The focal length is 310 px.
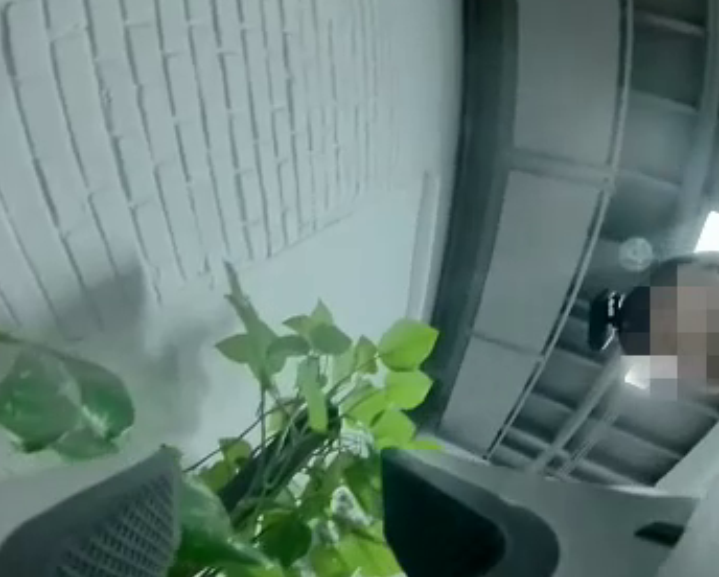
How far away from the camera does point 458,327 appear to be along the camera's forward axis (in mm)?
2880

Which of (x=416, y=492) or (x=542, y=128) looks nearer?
(x=416, y=492)

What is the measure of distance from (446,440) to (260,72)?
354.5cm

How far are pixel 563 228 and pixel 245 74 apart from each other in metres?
1.922

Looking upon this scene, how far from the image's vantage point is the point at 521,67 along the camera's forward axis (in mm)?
1521

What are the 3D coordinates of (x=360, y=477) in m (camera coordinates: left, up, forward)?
(-0.015, -0.383, 0.587)

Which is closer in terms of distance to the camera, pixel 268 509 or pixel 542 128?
pixel 268 509

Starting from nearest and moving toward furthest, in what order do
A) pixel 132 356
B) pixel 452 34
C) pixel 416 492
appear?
1. pixel 416 492
2. pixel 132 356
3. pixel 452 34

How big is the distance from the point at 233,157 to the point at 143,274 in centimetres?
33.7

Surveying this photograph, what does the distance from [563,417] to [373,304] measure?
2150mm

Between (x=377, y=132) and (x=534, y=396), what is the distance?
8.117 ft

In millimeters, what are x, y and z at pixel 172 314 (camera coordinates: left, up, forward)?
(421, -60, 628)

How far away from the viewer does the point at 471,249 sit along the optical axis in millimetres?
2513

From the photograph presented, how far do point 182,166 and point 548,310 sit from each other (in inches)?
89.93

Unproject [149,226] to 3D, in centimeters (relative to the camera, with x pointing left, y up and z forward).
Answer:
(41.1, 12.8, 52.7)

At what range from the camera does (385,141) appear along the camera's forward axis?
4.087 ft

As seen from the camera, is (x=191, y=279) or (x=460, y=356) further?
(x=460, y=356)

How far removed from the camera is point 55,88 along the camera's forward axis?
0.987ft

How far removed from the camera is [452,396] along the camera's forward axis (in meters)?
2.915

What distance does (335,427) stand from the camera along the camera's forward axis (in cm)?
67.3

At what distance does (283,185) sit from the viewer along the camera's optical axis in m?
0.823

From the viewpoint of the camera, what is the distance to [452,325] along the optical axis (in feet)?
9.519

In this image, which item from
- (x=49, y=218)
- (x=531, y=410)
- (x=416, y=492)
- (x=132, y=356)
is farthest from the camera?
(x=531, y=410)
